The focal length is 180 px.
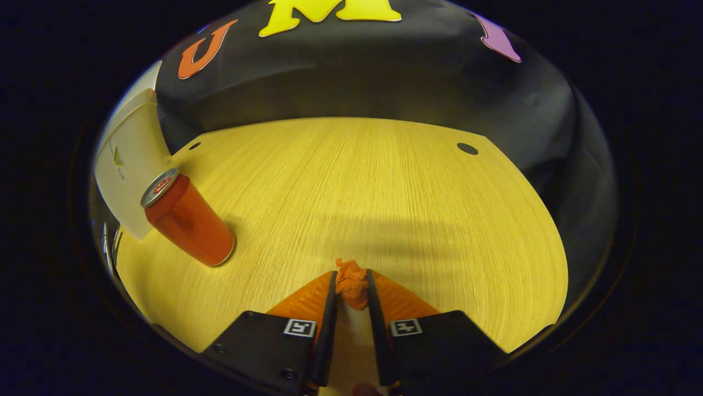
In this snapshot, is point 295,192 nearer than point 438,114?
Yes

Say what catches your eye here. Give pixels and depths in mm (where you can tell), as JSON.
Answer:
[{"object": "pop can", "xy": [186, 220]}, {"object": "crumpled paper", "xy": [351, 283], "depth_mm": 127}, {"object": "desk", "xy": [384, 181], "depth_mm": 269}]

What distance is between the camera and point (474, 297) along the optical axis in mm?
137

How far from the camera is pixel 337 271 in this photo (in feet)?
0.482

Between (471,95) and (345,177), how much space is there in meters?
0.466

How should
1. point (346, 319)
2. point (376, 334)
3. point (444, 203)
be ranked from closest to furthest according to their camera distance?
point (376, 334) < point (346, 319) < point (444, 203)

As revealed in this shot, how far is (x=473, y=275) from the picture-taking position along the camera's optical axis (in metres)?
0.156

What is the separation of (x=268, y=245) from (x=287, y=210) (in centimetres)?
6.1

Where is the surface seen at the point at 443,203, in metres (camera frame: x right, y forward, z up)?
(0.133, 0.236, 0.000)

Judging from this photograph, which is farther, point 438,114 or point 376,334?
point 438,114

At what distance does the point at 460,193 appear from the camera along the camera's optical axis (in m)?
0.251

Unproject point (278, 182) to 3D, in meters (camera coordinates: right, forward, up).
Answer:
(-0.124, 0.271, 0.039)

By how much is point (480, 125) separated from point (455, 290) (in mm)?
559

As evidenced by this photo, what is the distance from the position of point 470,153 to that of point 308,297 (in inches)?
17.71

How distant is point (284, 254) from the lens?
7.25 inches

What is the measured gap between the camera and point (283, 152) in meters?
0.340

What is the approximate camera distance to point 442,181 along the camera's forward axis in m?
0.271

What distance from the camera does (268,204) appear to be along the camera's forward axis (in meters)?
0.238
